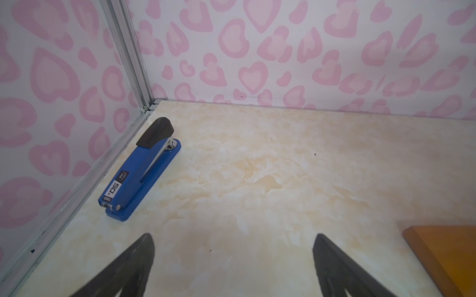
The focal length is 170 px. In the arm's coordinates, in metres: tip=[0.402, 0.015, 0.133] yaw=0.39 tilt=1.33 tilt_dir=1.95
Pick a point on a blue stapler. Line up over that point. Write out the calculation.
Blue stapler: at (137, 174)
Where the gripper would land: (228, 292)
Gap right in the image ≈ -0.130 m
Gap up in the image ≈ 0.117 m
Image right, in the arm's axes = (cos(yaw), sin(yaw)) = (cos(0.39), sin(0.39)) = (0.925, 0.380)
Image up, in the arm's axes = (-sin(yaw), cos(yaw)) = (-0.380, 0.925)
Move = gap right · image right + gap up · image up = -0.130 · (0.925, 0.380) + 0.117 · (-0.380, 0.925) = (-0.165, 0.059) m
Target = tip + move = (0.402, 0.015) + (-0.165, 0.059) = (0.237, 0.074) m
Length of the move = √((-0.165)² + 0.059²) = 0.175 m
Already lined up (within 0.02 m)? 0.175 ≥ 0.02, so no
